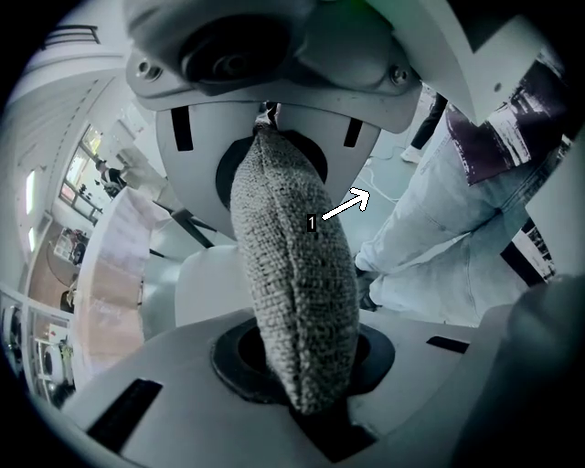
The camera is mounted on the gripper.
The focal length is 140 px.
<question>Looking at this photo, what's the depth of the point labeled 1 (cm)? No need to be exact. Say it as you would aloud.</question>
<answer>One hundred centimetres</answer>
